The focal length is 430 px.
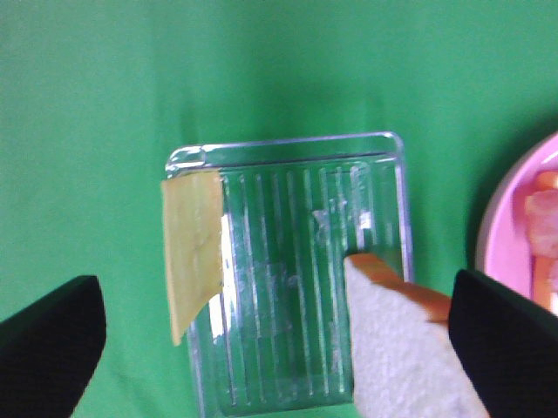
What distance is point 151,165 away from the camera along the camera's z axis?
0.275 m

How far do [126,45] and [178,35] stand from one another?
0.032 m

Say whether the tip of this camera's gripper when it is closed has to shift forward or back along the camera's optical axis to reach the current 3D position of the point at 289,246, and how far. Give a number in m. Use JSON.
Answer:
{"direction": "forward", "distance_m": 0.167}

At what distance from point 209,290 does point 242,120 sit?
0.108m

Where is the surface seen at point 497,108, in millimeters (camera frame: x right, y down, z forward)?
(146, -54, 289)

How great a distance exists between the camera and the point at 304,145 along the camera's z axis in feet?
0.924

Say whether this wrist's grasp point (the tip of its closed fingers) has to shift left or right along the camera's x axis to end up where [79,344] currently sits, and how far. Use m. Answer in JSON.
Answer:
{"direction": "left", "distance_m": 0.048}

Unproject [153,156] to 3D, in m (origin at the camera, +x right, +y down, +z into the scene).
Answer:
(-0.079, -0.021, 0.274)

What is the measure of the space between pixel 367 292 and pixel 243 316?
0.282 feet

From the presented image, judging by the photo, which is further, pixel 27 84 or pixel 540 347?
pixel 27 84

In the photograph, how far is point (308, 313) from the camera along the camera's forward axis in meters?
0.294

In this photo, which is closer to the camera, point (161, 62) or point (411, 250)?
point (161, 62)

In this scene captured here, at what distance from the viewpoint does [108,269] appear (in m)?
0.280

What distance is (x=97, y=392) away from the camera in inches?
11.36

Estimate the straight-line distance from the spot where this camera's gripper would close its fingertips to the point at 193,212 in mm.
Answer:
116

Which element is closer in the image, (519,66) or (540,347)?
(540,347)

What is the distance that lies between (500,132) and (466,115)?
27 mm

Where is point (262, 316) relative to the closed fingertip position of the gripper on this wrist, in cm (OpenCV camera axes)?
(-1.0, 5.4, 17.1)

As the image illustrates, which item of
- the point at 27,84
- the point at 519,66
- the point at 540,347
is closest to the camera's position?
the point at 540,347

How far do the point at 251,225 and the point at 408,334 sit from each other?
0.116m

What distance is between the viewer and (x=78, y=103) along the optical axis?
267 mm

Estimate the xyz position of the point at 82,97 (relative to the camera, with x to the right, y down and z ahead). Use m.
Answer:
(-0.120, -0.057, 0.267)

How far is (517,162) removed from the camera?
0.286 meters

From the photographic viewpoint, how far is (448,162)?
0.952ft

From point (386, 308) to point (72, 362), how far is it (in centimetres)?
17.9

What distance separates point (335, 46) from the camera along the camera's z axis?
27.7cm

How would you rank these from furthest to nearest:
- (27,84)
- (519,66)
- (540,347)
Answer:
(519,66) > (27,84) > (540,347)
